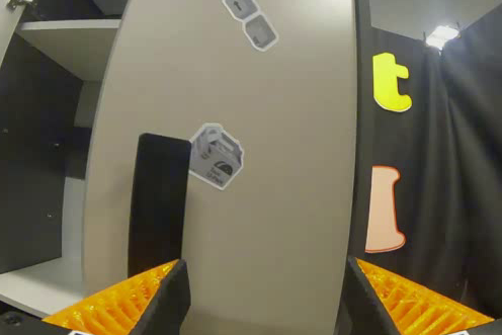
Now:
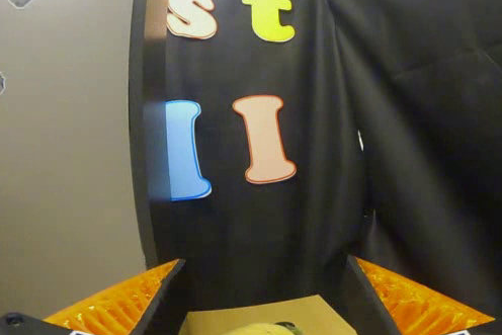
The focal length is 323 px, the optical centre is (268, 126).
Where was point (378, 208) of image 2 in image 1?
[470, 279]
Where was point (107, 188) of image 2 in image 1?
[324, 285]
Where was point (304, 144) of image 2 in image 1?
[413, 216]
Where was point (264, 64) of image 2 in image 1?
[383, 133]
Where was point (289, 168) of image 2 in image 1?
[399, 239]
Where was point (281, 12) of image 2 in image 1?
[399, 80]
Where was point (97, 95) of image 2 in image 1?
[330, 185]
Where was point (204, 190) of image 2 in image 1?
hidden
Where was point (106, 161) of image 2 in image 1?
[330, 257]
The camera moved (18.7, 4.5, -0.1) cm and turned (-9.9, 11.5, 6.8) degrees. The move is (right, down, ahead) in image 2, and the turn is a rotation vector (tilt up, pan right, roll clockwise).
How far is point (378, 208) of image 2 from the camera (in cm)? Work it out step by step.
Same point in image 1: (470, 279)
Lens distortion: too large to triangulate
Depth by eye ≈ 103.4 cm
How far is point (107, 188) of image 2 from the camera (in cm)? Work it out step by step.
Same point in image 1: (324, 285)
Lens distortion: too large to triangulate
Depth by eye ≈ 31.4 cm
